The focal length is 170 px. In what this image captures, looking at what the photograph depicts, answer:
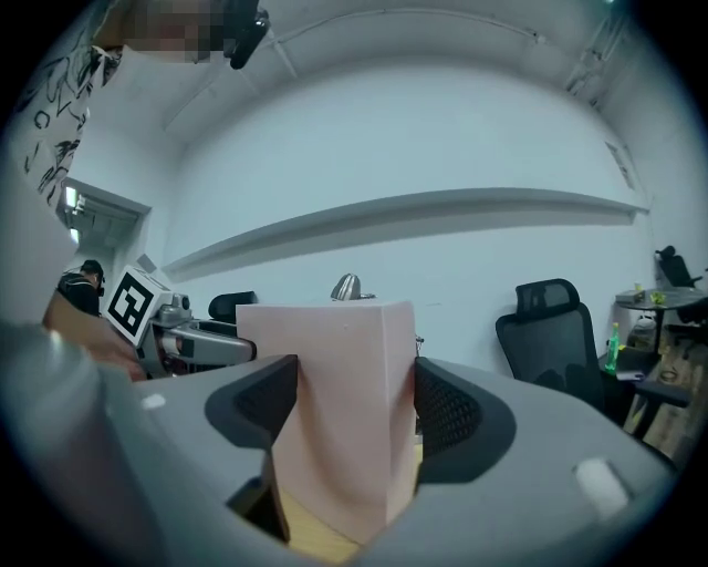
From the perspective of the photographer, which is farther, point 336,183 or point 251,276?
point 251,276

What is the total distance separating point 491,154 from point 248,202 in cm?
136.1

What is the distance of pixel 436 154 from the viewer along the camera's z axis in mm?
649

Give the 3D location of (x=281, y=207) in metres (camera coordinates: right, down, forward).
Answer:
(-0.375, -0.364, 0.786)

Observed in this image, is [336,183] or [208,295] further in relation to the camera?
[208,295]

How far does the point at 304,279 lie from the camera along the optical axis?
0.887m

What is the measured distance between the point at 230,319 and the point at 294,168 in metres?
0.944

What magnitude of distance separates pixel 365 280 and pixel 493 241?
70.1 cm

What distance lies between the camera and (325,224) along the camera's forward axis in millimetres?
875

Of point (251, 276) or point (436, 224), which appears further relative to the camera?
point (251, 276)

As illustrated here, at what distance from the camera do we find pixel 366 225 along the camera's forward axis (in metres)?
0.841

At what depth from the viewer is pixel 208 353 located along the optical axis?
0.121 meters

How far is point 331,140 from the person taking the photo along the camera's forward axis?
2.517ft

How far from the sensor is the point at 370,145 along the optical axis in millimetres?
718

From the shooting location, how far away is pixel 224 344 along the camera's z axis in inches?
4.98

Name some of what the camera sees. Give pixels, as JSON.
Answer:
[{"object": "slab", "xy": [337, 416]}]

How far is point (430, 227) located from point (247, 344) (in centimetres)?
86.3

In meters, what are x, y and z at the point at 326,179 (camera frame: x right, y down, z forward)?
(-0.134, -0.482, 0.747)
